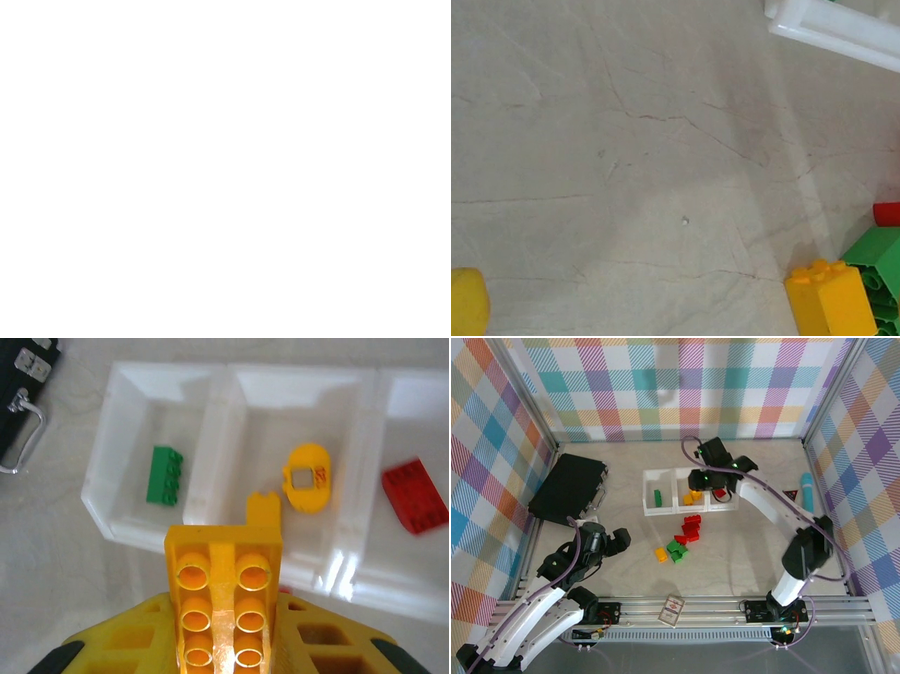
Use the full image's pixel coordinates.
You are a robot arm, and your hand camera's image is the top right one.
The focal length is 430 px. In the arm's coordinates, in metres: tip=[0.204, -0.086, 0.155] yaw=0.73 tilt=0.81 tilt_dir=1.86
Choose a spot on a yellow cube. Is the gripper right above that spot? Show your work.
Yellow cube: at (832, 304)
Going straight down, the gripper lands at: (576, 264)
Error right in the picture ≈ 0.134 m
Error up in the picture ≈ -0.023 m
Picture right, in the arm's axes = (cos(yaw), sin(yaw)) = (cos(0.73), sin(0.73)) = (0.745, 0.667)
Picture up, in the arm's axes = (-sin(yaw), cos(yaw)) = (-0.667, 0.745)
Move = error right × picture right + error up × picture up = 0.134 × (0.745, 0.667) + (-0.023) × (-0.667, 0.745) = (0.115, 0.072) m
Goal = tip + move = (0.204, -0.086) + (0.115, 0.072) = (0.319, -0.014) m
Distance to move = √(0.115² + 0.072²) = 0.136 m
Lined up (within 0.02 m)? 0.136 ≥ 0.02, so no
